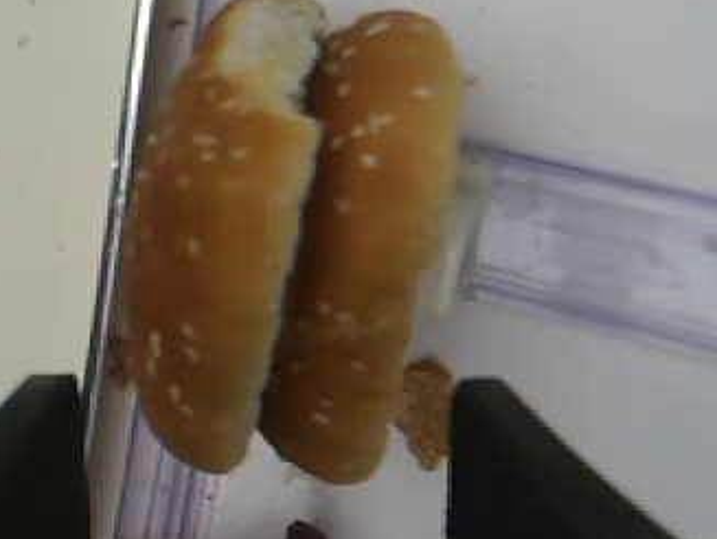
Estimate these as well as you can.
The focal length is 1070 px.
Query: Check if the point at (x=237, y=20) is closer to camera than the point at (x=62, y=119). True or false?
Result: True
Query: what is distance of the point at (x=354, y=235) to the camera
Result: 0.16 metres
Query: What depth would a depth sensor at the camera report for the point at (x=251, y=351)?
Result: 0.16 metres
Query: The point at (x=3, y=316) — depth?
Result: 0.26 metres
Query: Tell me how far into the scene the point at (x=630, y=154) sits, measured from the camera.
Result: 0.23 metres
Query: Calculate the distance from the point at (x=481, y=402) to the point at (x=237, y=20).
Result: 0.09 metres
